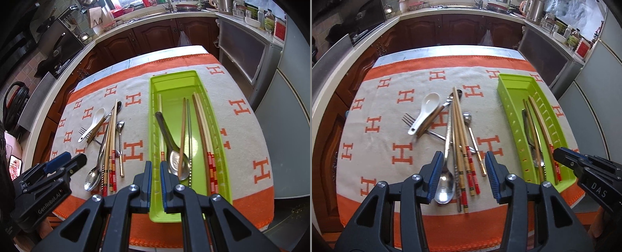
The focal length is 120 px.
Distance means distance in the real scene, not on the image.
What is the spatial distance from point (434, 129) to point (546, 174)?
0.868ft

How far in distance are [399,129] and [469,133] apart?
150 millimetres

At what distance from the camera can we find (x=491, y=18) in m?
0.70

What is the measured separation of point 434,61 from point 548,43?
801 mm

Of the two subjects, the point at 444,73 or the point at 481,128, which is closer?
the point at 481,128

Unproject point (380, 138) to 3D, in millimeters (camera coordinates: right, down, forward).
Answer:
(-189, 30, 218)

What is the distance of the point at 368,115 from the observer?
0.24m

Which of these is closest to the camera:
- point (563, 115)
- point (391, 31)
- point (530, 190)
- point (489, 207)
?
point (530, 190)

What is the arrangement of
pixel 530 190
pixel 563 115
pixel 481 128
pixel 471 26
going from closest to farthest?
pixel 530 190
pixel 481 128
pixel 563 115
pixel 471 26

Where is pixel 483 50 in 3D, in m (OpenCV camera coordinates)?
(0.071, -0.316, 0.436)

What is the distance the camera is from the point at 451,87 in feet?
0.99

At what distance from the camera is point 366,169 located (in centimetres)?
18.1

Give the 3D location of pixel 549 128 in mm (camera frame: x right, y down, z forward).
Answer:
(205, 7, 256)

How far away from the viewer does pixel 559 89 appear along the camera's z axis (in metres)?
0.62

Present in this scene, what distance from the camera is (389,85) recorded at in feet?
0.97

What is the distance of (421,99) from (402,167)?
0.544 ft

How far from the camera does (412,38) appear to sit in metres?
0.76

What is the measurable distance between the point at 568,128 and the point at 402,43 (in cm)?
122.7

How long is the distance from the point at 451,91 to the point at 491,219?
0.30 metres

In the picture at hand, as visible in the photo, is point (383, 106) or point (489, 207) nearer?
point (489, 207)

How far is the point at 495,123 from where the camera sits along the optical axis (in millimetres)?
263

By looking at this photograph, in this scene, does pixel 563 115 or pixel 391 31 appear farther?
pixel 391 31

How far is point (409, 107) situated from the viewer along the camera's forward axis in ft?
0.86
